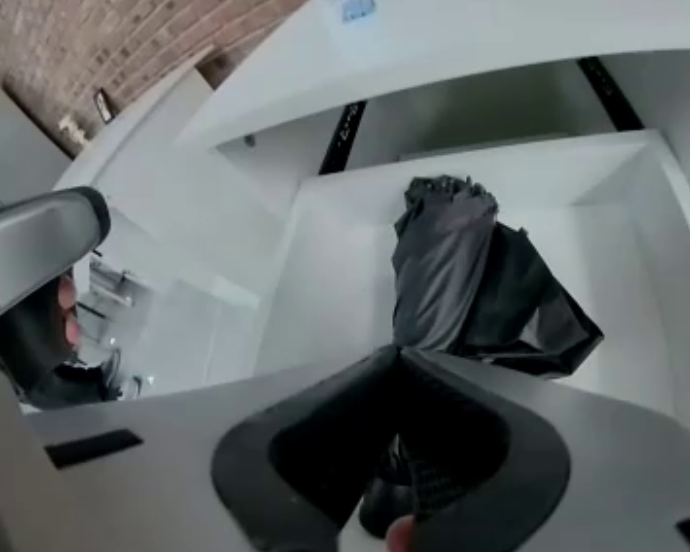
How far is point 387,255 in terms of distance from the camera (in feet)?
1.003

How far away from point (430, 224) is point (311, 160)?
195mm

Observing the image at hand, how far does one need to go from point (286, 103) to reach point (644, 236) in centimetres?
29.5

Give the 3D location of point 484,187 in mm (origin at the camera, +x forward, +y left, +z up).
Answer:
(235, -125, 77)

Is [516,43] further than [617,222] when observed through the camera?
No

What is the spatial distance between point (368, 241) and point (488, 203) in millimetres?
146

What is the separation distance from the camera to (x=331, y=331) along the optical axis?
0.283m

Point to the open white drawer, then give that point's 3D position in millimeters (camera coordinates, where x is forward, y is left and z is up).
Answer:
(667, 232), at (133, -229, 18)

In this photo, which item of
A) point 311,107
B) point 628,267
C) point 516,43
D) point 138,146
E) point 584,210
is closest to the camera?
point 516,43

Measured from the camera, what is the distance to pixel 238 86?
208 millimetres

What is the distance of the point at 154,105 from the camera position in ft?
2.090

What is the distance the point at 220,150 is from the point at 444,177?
19.5cm

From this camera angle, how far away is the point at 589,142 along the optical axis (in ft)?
0.541

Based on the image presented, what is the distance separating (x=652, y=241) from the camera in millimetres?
156

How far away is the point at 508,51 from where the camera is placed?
0.299ft

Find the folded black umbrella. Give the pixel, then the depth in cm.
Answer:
(463, 271), 19.9 cm

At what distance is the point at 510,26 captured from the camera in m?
0.088

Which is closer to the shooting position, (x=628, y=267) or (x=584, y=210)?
(x=628, y=267)

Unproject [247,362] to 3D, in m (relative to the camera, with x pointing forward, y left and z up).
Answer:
(0.243, 0.079, -0.071)
